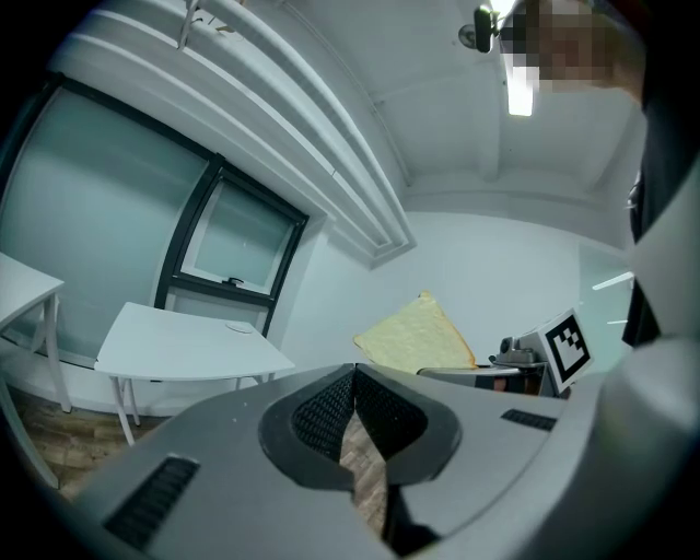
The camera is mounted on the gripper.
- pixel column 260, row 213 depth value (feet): 4
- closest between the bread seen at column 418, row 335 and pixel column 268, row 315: bread seen at column 418, row 335
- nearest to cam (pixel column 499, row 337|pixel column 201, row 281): pixel column 201, row 281
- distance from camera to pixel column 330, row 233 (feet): 5
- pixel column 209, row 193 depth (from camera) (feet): 3
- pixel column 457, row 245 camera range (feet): 5
